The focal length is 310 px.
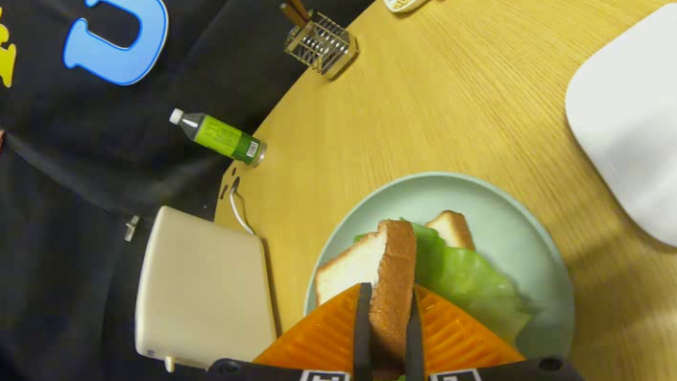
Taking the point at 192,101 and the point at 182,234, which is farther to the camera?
the point at 192,101

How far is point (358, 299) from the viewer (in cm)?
12.9

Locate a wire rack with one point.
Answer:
[321,43]

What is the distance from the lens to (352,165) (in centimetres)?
33.1

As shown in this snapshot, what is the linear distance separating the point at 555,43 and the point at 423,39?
175 mm

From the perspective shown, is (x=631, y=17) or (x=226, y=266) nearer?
(x=631, y=17)

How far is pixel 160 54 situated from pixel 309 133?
0.499 m

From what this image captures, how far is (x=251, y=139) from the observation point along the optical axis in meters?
0.615

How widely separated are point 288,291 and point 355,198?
148 millimetres

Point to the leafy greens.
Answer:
(475, 278)

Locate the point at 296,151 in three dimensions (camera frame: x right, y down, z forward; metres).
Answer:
(-0.066, -0.068, 0.475)

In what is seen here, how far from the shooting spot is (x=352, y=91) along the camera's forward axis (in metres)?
0.401

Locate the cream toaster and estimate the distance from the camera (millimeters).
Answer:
(201, 288), 280 millimeters

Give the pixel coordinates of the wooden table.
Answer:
[479, 78]

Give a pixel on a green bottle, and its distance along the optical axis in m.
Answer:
(220,136), 0.580 m

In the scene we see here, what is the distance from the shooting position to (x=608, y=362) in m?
0.087

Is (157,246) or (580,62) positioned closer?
(580,62)

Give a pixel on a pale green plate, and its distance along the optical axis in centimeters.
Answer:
(537, 259), 13.3 centimeters

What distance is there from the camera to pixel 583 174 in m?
0.136

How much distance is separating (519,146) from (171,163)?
0.978 metres

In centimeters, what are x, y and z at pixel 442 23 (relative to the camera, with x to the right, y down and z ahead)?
(11.2, -21.9, 29.8)

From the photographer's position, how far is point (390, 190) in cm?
22.9

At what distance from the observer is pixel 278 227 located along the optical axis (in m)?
0.416
